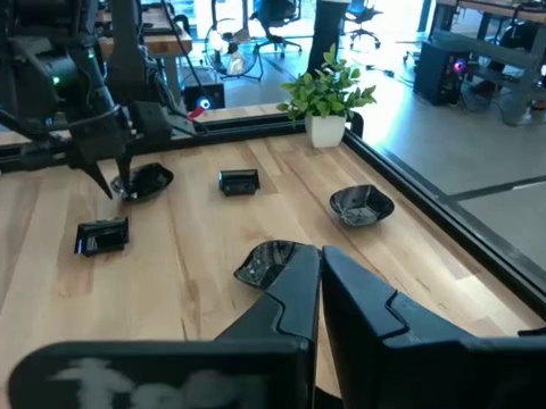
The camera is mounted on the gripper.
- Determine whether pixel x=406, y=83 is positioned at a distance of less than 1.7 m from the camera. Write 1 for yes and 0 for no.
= 0
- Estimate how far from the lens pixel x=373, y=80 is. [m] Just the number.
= 4.08
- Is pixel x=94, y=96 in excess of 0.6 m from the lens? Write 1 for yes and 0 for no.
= 0
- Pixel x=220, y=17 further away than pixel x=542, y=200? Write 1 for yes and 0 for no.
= 1
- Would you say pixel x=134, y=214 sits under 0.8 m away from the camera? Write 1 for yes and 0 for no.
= 1
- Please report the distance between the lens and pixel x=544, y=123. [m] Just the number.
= 3.04
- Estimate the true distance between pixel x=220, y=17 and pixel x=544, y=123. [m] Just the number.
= 3.33
